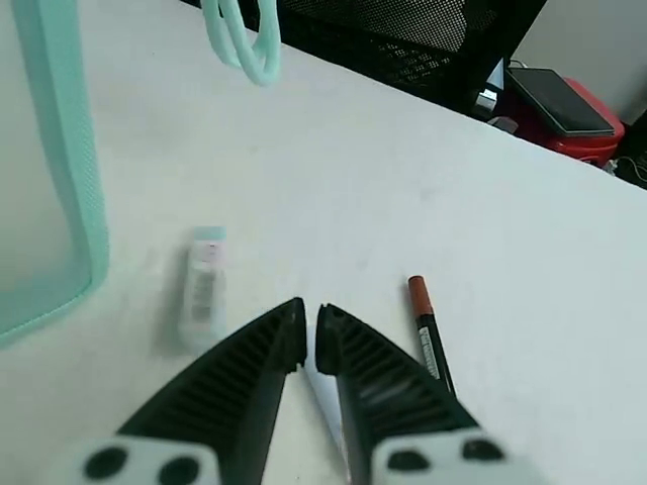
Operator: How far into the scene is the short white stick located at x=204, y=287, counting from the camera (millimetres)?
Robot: Approximately 220 mm.
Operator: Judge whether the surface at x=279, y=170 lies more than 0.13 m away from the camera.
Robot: Yep
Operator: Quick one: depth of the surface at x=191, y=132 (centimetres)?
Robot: 27.3 cm.
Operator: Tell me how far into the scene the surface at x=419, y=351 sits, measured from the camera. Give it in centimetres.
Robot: Maybe 23.5 cm.
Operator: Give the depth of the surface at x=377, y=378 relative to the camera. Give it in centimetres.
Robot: The depth is 10.0 cm.
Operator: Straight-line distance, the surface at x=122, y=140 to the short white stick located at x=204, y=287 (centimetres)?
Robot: roughly 10.2 cm
